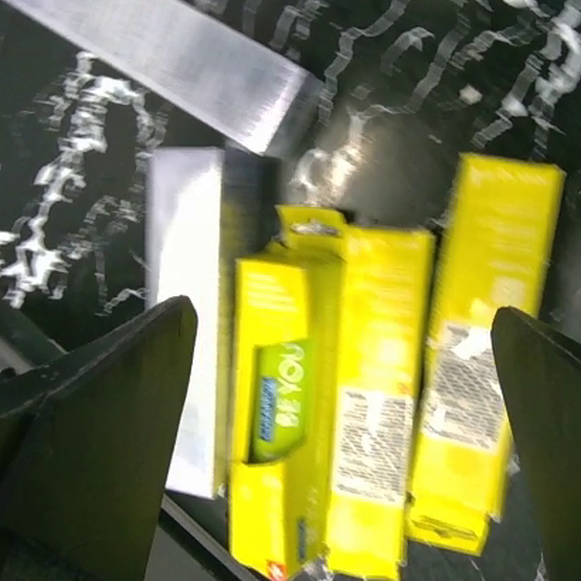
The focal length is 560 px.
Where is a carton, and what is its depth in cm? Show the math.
Position in the image: (495, 255)
Opposite edges: (440, 545), (512, 162)
Apparent size = sqrt((512 - 440)**2 + (545 - 162)**2) = 390 px
Real size ~ 17.9 cm
Depth = focal length * real size / apparent size = 560 * 17.9 / 390 = 25.7 cm
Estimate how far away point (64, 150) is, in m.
0.33
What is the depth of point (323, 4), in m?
0.28
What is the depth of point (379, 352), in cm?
25.0
